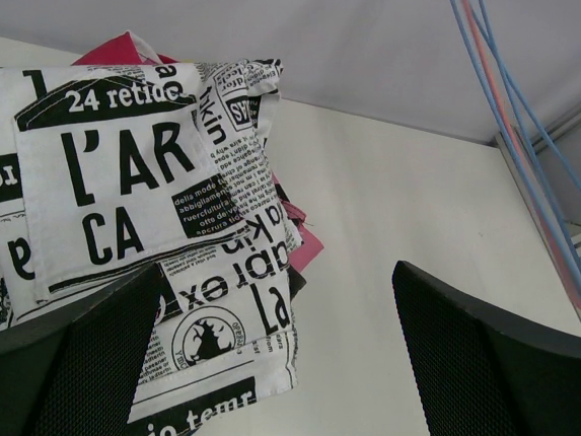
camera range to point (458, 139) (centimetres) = 88.4
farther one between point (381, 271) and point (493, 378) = point (381, 271)
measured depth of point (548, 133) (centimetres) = 88.9
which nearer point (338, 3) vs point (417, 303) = point (417, 303)
